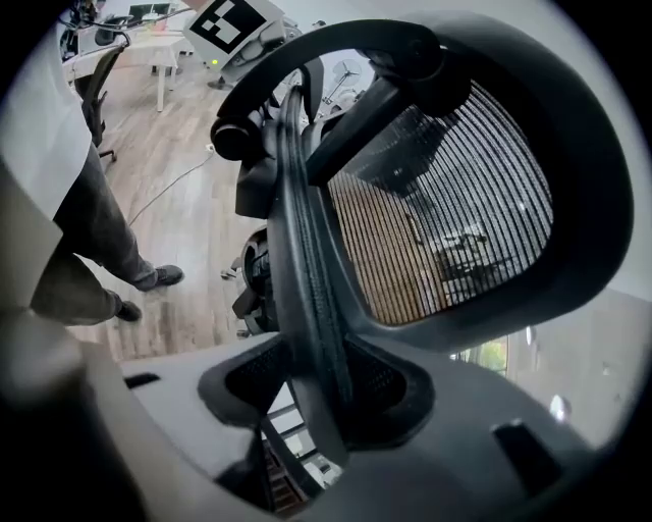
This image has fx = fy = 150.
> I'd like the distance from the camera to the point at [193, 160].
89.0cm
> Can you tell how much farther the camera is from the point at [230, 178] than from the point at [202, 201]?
17.7cm
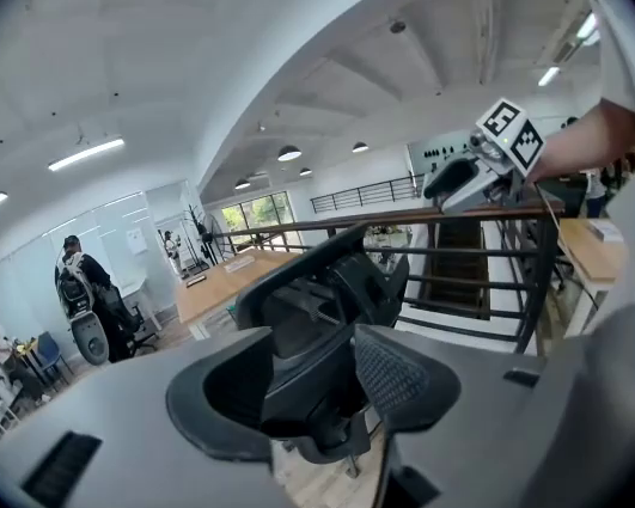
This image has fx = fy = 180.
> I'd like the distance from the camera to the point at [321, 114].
409.1cm
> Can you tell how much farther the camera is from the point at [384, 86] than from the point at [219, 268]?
165.6cm
